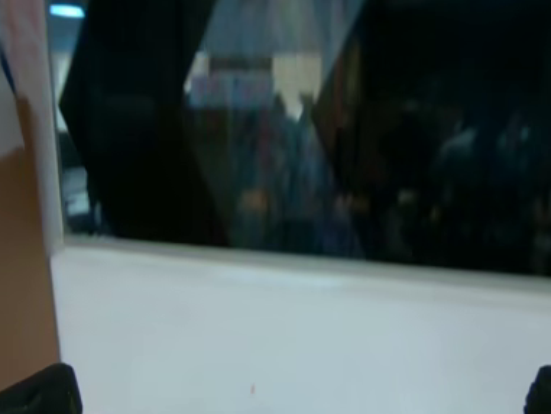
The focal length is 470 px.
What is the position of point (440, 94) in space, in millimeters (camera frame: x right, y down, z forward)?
(220, -149, 619)

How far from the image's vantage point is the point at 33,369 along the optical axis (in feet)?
2.47

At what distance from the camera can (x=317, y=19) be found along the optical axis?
645mm

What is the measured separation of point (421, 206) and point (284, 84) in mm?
259

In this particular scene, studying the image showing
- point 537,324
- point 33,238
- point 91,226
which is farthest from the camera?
point 91,226

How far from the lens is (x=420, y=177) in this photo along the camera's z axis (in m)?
0.64

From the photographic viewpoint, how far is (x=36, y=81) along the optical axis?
731 mm

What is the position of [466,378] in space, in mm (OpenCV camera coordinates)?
(267, 239, 632)

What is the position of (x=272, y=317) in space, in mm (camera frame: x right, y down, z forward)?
(-4, 165, 695)

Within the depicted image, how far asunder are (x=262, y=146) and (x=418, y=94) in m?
0.23

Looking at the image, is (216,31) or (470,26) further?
(216,31)

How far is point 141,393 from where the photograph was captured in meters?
0.79

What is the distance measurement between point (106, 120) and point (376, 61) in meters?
0.43

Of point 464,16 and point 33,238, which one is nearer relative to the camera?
point 464,16

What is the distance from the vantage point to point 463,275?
0.64 m

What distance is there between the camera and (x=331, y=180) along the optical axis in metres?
0.68

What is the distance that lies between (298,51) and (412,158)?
8.54 inches

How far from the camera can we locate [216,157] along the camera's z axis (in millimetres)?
722

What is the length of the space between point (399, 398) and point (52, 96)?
70.5 cm

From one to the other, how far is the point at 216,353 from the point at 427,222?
37.9 centimetres

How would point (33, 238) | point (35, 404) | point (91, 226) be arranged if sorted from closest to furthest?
point (35, 404), point (33, 238), point (91, 226)

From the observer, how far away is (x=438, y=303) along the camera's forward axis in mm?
624
